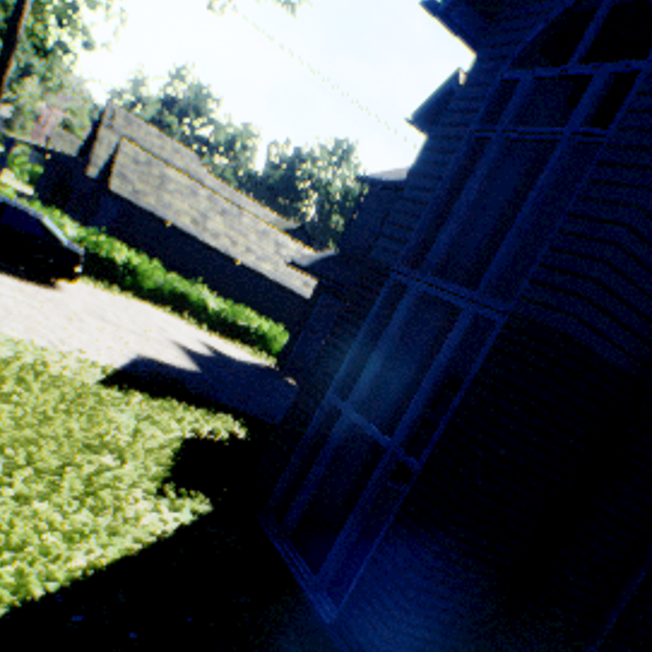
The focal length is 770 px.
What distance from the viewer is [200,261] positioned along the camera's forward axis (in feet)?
123

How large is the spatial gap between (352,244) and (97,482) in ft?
58.9

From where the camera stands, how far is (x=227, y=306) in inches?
1377

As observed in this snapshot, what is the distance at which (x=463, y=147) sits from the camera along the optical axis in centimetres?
949

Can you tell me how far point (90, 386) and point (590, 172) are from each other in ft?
30.8

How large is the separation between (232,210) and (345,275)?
17488 millimetres

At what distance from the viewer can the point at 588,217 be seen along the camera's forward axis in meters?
6.98

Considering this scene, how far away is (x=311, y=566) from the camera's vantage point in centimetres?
875

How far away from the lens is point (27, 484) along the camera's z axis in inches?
328

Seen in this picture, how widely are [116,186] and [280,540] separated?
2905 cm

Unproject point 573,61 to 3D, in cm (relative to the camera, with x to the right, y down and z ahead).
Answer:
(253, -260, 836)

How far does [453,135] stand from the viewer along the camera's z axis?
978 cm

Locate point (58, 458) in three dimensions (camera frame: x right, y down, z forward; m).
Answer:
(-3.26, 1.65, 9.49)

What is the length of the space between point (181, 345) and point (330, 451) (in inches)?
479

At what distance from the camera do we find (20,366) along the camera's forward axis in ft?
42.0

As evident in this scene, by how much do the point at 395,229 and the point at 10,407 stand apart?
5.65 meters

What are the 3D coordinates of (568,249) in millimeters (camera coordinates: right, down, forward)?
(2168, -648, 7000)

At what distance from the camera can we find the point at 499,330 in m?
7.28
